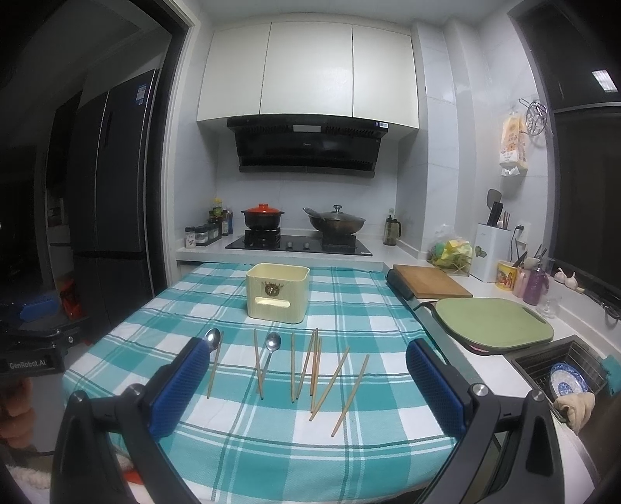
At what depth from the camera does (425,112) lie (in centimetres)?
93.4

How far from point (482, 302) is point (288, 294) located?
0.599m

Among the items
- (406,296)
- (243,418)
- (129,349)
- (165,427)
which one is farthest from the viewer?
(406,296)

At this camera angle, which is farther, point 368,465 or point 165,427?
point 368,465

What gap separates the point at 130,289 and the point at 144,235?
1.150 feet

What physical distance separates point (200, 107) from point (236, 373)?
1369mm

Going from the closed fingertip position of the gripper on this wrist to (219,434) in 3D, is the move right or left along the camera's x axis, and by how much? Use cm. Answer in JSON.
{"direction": "left", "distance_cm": 13.0}

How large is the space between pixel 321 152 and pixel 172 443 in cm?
146.7

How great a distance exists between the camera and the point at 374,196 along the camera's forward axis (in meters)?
1.522

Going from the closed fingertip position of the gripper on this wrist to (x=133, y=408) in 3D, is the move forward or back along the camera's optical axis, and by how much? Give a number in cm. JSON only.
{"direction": "back", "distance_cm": 7.6}

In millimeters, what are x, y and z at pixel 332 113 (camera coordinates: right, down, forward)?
(137, -807, 1049)

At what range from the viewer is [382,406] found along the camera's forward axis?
1.143 ft

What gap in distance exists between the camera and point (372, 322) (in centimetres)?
64.4

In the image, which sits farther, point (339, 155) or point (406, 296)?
point (339, 155)

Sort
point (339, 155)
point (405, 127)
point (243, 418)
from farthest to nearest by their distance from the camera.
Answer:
1. point (339, 155)
2. point (405, 127)
3. point (243, 418)

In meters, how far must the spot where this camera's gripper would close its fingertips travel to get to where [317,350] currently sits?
0.415

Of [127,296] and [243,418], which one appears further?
[127,296]

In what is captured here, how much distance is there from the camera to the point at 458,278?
33.90 inches

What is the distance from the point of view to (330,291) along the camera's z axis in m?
0.852

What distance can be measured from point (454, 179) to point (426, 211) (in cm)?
24.9

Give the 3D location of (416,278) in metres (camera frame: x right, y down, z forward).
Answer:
(0.384, 0.037, 0.774)

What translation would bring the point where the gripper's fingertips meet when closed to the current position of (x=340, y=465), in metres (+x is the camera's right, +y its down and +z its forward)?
(0.046, 0.231, 0.110)

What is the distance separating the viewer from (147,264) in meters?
1.045

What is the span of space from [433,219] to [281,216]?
38.24 inches

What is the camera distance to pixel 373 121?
41.58 inches

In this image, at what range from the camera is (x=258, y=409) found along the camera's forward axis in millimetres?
338

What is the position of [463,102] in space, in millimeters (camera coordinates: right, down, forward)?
(811, -861, 803)
